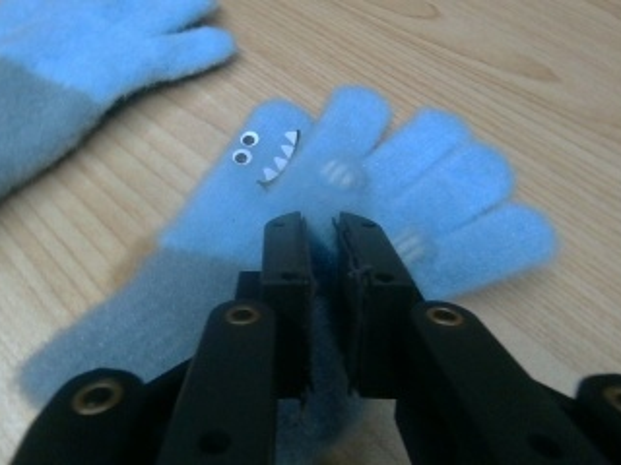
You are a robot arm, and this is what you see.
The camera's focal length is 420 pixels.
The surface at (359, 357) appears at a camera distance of 75 millimetres.
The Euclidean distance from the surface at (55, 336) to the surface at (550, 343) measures 126 millimetres.
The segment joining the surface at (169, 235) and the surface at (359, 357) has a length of 63 millimetres.
